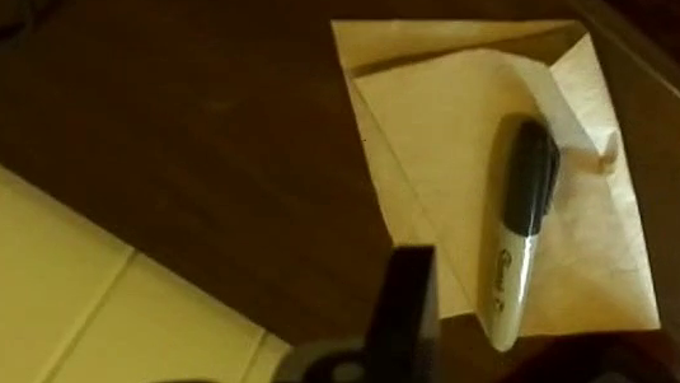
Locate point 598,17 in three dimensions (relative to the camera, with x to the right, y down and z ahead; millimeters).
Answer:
(92, -63, 323)

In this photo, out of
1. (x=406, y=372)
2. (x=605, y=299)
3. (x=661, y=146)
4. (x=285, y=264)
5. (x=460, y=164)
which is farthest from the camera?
(x=285, y=264)

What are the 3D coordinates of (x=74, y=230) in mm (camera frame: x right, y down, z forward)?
(-131, 19, 507)

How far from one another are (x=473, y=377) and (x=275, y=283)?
0.11 m

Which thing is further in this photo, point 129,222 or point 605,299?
point 129,222

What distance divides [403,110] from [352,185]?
0.192 ft

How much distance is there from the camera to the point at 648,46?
1.075 feet

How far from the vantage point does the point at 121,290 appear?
19.83 inches

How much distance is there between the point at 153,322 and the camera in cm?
50.4

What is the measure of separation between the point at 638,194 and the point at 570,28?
0.09 m

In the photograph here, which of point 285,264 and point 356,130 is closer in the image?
point 356,130

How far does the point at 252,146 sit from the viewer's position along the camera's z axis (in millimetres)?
426

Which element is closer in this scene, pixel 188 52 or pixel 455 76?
pixel 455 76

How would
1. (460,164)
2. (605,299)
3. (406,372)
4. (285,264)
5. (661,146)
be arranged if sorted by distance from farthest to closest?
1. (285,264)
2. (605,299)
3. (460,164)
4. (661,146)
5. (406,372)

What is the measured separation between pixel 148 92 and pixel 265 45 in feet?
0.22

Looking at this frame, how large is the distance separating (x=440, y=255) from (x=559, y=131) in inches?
3.88

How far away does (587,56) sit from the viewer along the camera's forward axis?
32.4 cm

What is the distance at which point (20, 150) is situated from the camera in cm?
47.5

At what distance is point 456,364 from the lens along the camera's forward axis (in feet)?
1.60

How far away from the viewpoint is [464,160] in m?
0.38

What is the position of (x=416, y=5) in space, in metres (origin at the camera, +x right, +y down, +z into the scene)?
(0.028, -0.069, 0.346)

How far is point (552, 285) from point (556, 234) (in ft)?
0.11

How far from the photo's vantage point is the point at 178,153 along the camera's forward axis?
0.44 metres
